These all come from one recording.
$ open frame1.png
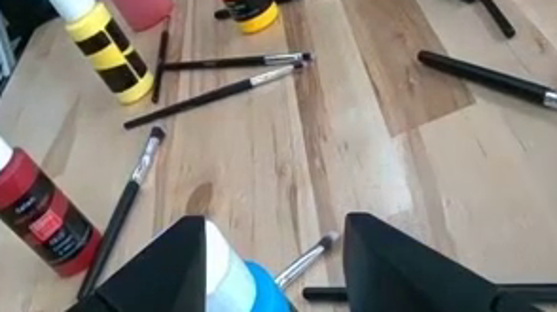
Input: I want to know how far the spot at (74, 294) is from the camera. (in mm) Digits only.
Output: 337
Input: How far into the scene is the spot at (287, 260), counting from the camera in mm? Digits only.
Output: 286
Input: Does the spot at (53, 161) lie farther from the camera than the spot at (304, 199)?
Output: Yes
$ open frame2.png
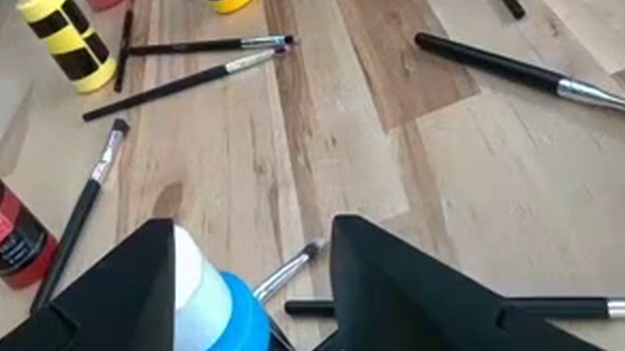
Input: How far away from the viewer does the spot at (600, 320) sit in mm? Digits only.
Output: 224
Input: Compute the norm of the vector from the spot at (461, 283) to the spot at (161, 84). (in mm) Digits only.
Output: 367
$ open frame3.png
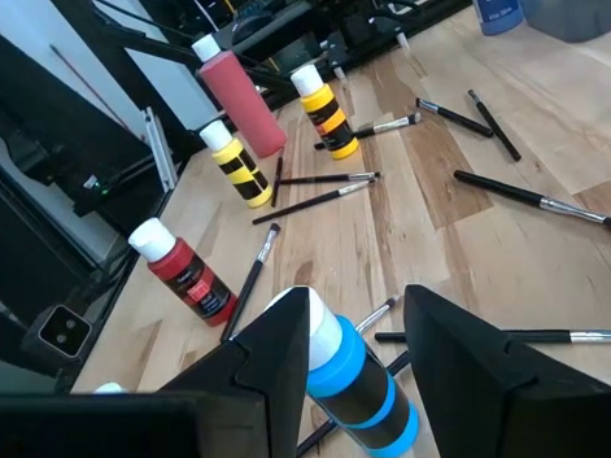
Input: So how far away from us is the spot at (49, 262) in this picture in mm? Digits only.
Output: 2402
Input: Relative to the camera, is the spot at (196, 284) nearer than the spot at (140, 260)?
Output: Yes
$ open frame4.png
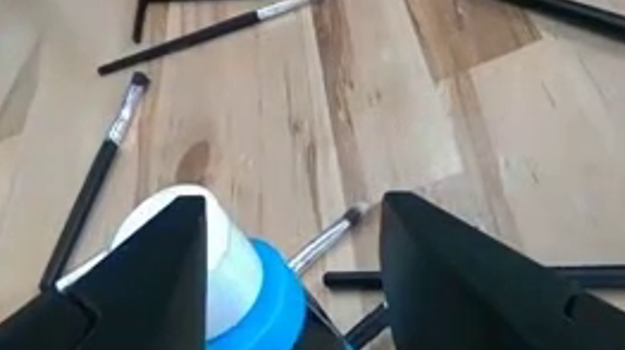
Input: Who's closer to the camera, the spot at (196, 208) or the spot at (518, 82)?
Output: spot at (196, 208)
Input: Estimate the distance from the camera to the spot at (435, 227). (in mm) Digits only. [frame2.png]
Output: 270
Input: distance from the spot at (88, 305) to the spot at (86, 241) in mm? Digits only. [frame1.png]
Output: 288
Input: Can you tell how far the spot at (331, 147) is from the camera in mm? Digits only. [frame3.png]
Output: 458
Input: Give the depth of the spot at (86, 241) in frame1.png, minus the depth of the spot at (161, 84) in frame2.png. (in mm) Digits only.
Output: -85
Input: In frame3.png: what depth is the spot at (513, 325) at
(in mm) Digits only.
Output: 219
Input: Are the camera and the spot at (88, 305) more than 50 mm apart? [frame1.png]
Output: Yes
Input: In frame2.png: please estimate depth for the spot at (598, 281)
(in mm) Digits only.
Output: 233
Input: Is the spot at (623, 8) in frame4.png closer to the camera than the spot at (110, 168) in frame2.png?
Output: Yes
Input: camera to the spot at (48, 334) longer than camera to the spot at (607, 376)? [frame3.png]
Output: Yes
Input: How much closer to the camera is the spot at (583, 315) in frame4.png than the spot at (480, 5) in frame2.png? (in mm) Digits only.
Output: 280
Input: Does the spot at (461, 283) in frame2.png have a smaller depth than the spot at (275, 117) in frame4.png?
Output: Yes
